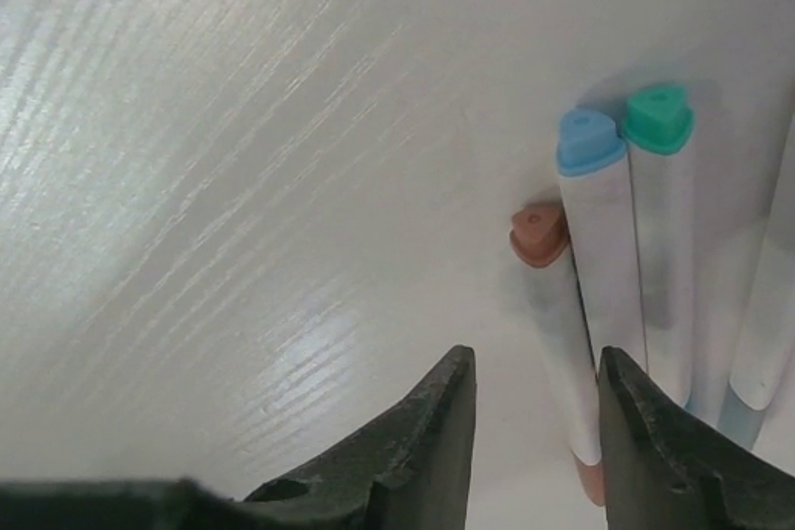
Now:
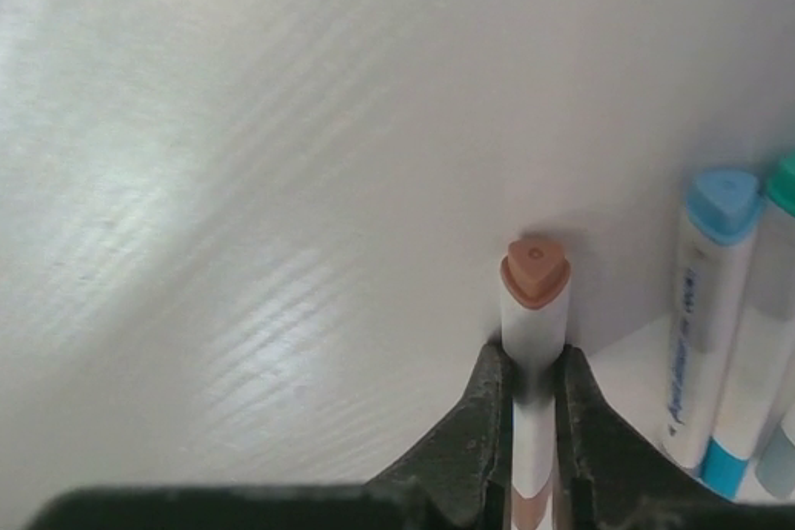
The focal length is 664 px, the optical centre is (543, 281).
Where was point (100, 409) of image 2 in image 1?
[108, 378]
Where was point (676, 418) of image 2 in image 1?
hidden
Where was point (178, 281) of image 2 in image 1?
[159, 245]
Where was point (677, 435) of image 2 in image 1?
hidden
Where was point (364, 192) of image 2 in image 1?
[303, 150]
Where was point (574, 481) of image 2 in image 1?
on the gripper
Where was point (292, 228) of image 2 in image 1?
[247, 188]
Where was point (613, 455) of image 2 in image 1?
on the gripper
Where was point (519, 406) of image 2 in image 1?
on the gripper
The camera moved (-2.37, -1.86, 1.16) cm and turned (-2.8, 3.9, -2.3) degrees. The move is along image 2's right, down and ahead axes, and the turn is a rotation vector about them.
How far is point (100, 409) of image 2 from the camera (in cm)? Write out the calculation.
In image 1: (108, 378)
Lens distortion: small
Without the rotation = (108, 378) rotated by (2.8, -3.9, 2.3) degrees = (40, 330)
Disparity in y = 330 - 409 = -79 px
Pixels from centre = 330 - 281 = 49 px
Depth = (focal length × move down - pixels from centre × move ahead) / disparity = (664 × (-1.86) - 49 × 1.16) / (-79) = (-1235.04 - 56.84) / (-79) = -1291.88 / (-79) = 16.4 cm
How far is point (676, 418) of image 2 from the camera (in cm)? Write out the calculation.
In image 1: hidden, so can't triangulate
Depth by eye ≈ 16.2 cm
